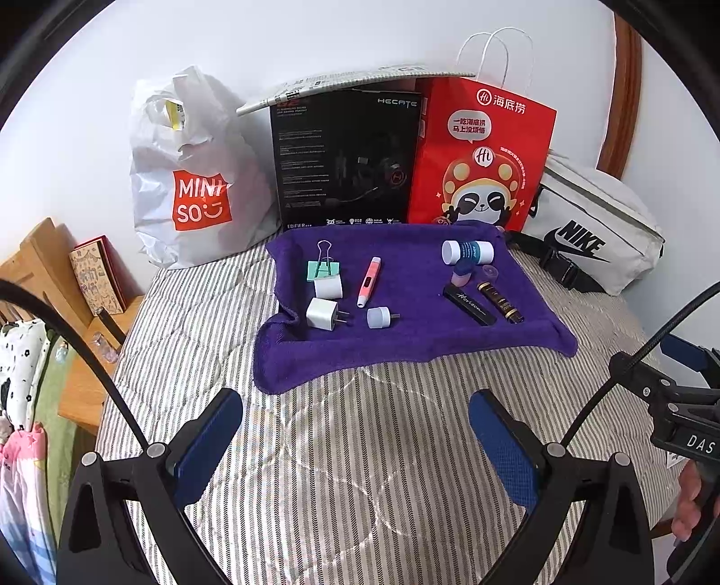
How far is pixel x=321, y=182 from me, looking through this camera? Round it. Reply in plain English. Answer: The estimated depth of pixel x=321, y=182 from the camera is 38 cm.
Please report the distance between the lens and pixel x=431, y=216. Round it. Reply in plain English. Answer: The z-distance from the camera to pixel x=431, y=216 is 42 cm.
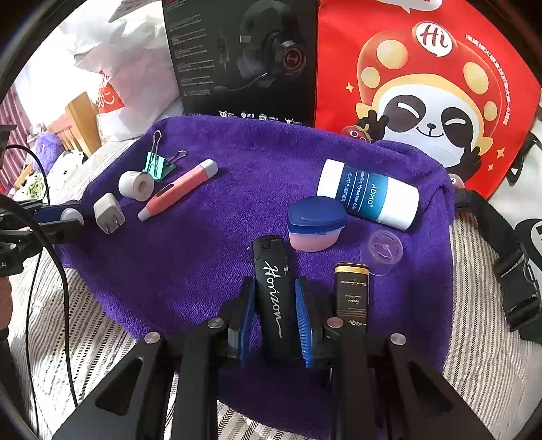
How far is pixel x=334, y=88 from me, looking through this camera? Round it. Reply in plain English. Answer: The estimated depth of pixel x=334, y=88 from the camera is 16 cm.
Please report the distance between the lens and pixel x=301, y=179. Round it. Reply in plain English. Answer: The z-distance from the camera to pixel x=301, y=179 is 18 cm.
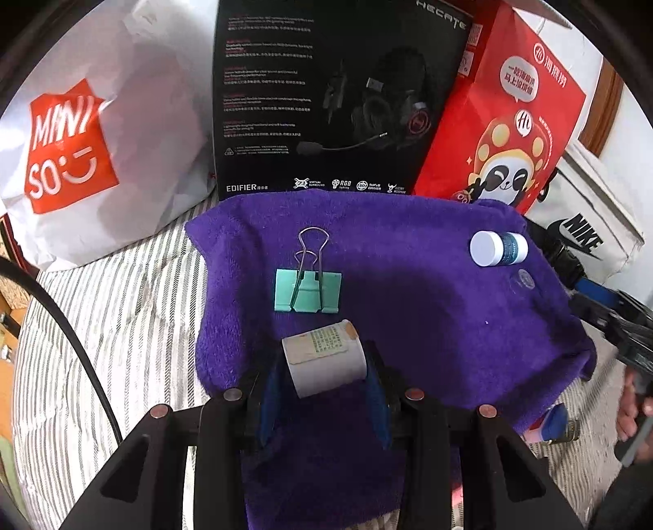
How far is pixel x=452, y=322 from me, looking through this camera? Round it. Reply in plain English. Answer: The estimated depth of pixel x=452, y=322 from the camera is 17 cm.
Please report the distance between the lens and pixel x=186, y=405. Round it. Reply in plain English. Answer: The z-distance from the camera to pixel x=186, y=405 is 12 cm.
